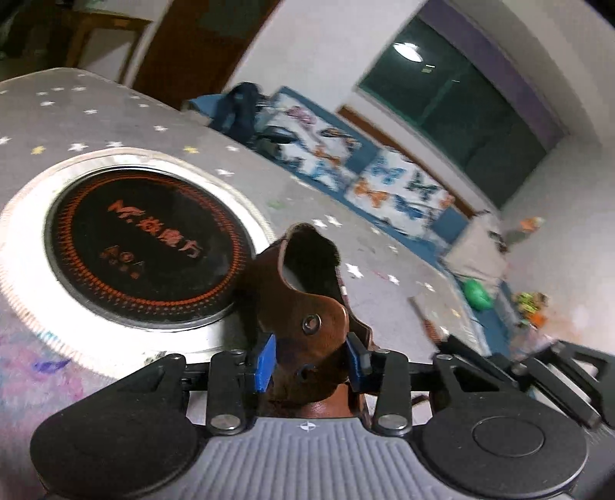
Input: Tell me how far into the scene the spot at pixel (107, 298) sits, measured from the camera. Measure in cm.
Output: 18.2 cm
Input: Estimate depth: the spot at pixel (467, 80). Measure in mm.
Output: 2002 mm
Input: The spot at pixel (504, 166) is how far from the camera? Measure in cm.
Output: 242.5 cm
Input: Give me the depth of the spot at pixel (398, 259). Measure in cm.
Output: 57.1 cm
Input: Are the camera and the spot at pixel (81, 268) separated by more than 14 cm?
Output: yes
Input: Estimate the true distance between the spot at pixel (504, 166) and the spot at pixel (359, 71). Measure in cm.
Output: 197.2 cm
